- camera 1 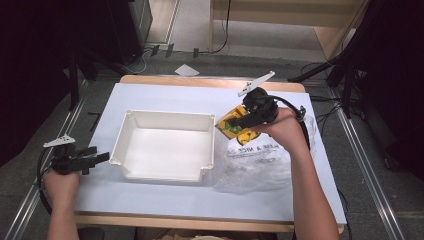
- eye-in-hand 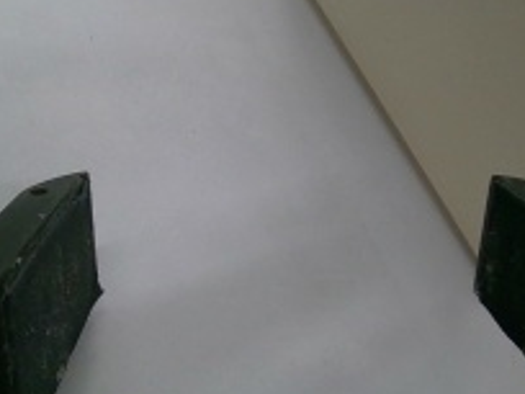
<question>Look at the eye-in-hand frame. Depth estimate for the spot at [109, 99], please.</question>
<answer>140 mm.</answer>
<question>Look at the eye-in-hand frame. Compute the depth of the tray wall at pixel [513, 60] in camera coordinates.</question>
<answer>131 mm.</answer>
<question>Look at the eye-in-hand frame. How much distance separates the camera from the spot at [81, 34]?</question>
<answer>147 mm.</answer>
